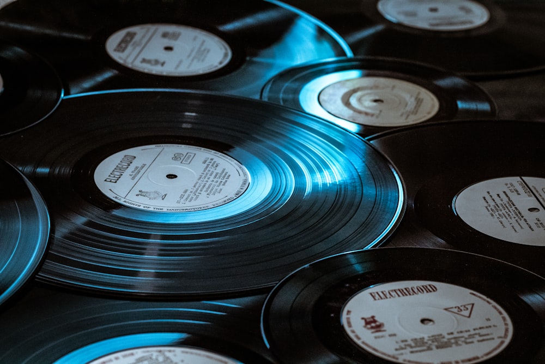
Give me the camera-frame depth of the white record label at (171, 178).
Somewhere near 29.0 in.
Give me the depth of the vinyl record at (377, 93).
Somewhere near 34.0 in.
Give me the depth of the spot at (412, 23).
Somewhere near 39.6 in.
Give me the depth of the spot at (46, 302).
Somewhere near 24.7 in.
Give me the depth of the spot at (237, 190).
Somewhere near 28.6 in.
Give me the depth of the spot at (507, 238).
Somewhere near 27.5 in.
